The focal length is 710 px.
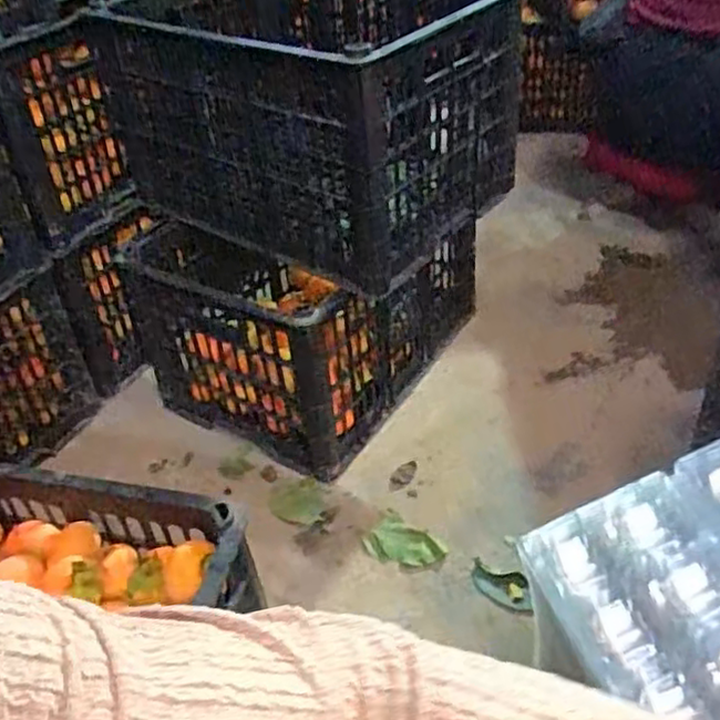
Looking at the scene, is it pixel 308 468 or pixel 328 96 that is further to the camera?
pixel 308 468

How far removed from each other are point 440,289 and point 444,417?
24.6 centimetres

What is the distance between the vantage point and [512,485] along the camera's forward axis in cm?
103.2

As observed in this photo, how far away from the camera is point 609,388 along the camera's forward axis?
1.17 meters

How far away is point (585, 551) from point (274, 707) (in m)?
0.42

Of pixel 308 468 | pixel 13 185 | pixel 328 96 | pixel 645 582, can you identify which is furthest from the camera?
pixel 308 468

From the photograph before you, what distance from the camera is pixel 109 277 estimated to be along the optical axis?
1.13 metres

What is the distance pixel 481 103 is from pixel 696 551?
625mm

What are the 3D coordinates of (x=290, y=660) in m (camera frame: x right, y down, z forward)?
(-0.027, 0.114, 0.281)

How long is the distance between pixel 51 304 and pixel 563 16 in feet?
4.79

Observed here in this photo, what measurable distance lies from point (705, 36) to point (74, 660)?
5.322 ft

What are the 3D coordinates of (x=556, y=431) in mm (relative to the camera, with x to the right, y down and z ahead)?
(300, 107, 1102)

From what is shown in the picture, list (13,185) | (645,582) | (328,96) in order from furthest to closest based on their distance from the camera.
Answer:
(13,185), (328,96), (645,582)

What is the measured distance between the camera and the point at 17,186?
932mm

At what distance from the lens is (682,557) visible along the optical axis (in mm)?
582

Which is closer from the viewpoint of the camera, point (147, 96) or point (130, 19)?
point (130, 19)

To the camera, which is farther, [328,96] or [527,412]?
[527,412]

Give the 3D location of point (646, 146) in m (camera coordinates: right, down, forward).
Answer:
(0.655, -0.490, 1.608)

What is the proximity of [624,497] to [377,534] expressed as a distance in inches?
15.69

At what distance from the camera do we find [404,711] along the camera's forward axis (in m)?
0.29

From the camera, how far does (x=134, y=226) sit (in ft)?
3.70

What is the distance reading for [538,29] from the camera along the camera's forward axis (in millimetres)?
1835

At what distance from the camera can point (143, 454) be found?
111.8 cm
